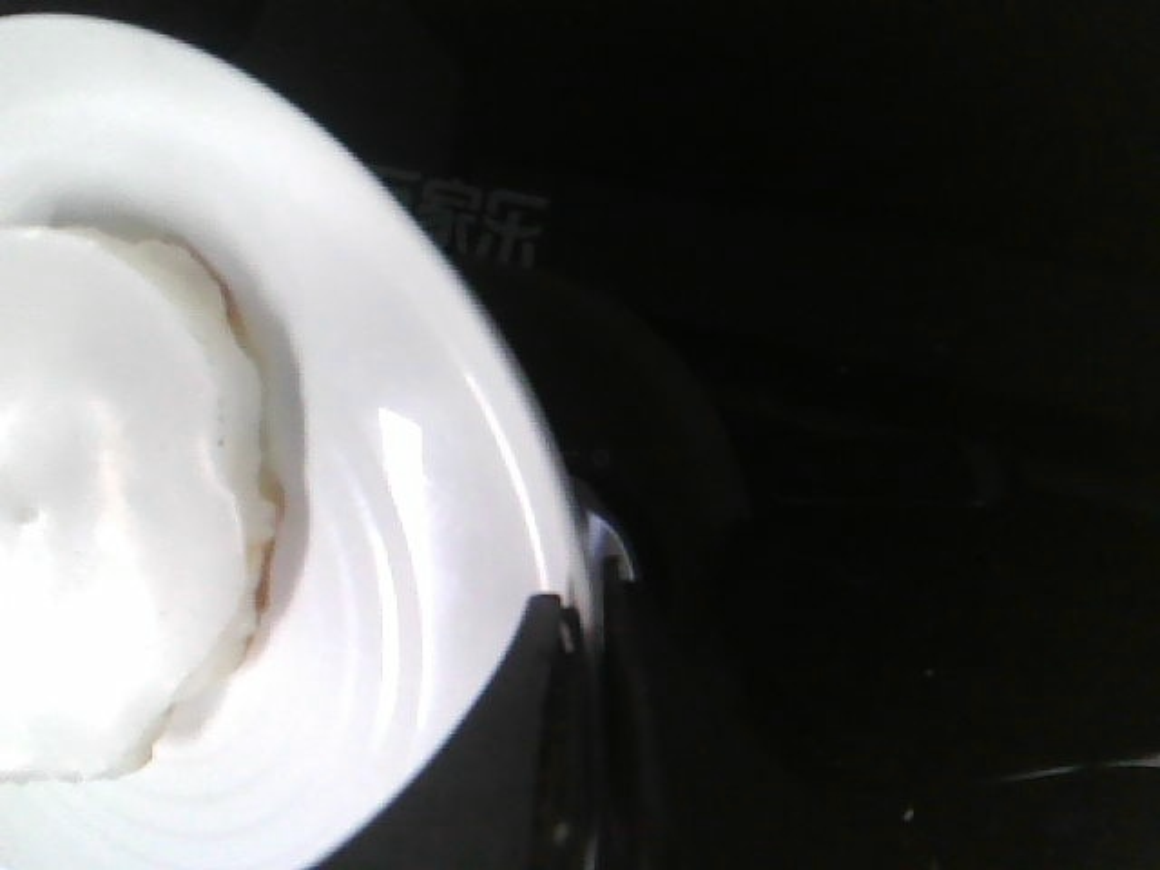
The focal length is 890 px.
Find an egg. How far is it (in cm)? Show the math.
Position in the image: (138, 515)
Opposite edges: (138, 241), (138, 767)
Apparent size = 767 - 241 = 526 px
True size ≈ 8.2 cm
Distance from the camera = focal length * true size / apparent size = 890 * 8.2 / 526 = 13.9 cm
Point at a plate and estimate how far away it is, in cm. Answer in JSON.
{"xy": [432, 517], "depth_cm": 12.7}
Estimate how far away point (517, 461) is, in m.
0.121
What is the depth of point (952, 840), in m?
0.157
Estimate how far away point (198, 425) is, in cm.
13.0
